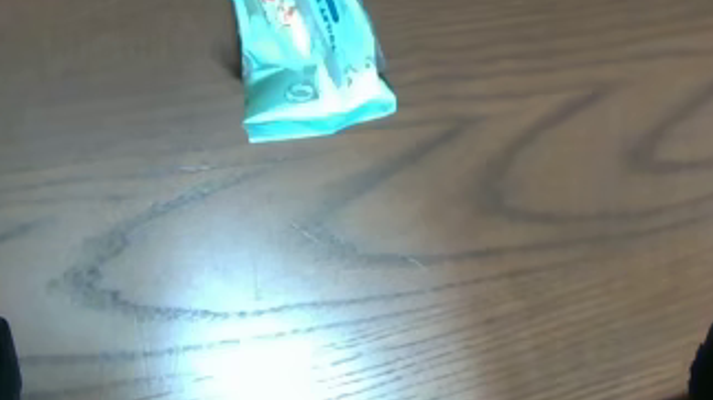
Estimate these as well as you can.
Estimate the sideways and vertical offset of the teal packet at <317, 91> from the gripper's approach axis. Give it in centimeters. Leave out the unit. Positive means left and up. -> 1.4, -6.1
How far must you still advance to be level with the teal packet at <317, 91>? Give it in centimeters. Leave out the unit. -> 21.4
